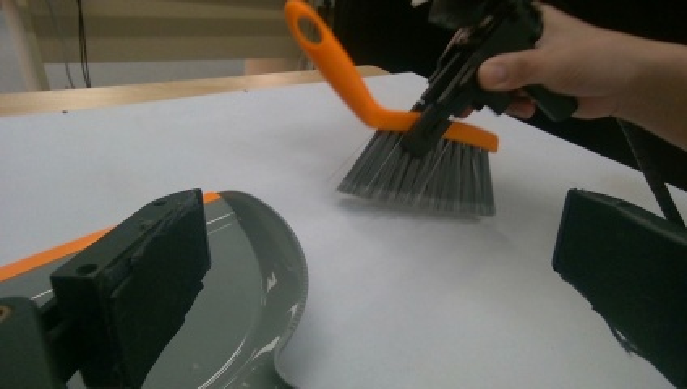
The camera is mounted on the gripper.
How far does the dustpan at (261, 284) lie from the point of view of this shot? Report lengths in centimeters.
21.2cm

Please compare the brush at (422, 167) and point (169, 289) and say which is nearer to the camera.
point (169, 289)

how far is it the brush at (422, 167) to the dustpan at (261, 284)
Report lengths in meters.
0.158m

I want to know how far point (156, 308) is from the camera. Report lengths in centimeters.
6.9cm

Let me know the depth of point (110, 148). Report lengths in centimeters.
29.6cm

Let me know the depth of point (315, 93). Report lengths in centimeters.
51.2cm

